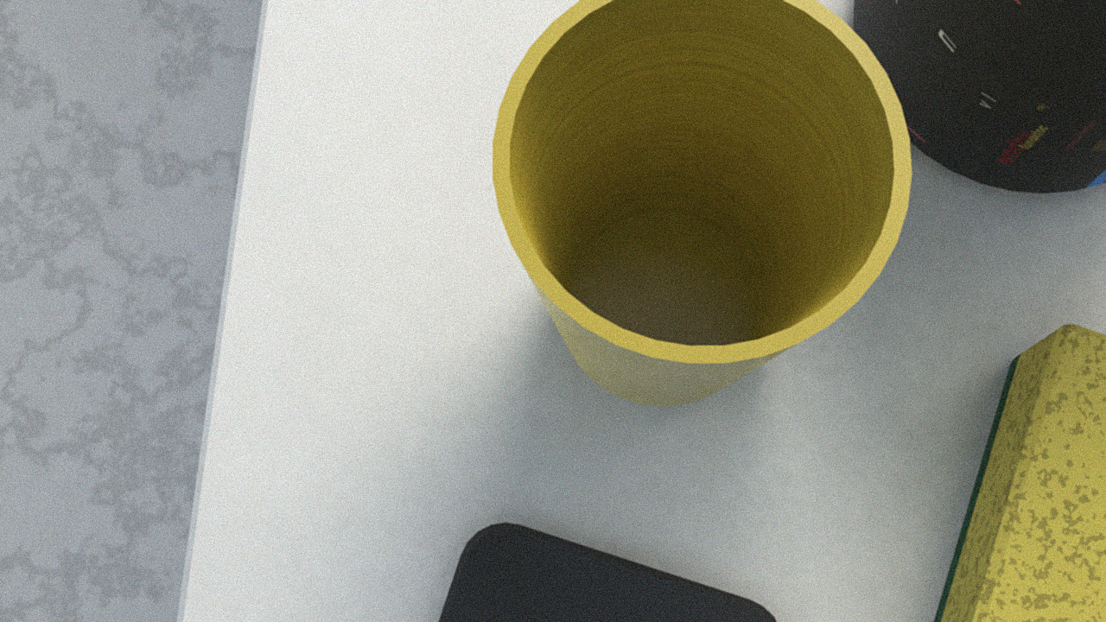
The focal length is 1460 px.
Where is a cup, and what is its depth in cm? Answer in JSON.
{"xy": [698, 184], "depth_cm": 33.8}
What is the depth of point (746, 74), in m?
0.286
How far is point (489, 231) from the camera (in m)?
0.360
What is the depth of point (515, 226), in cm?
24.9
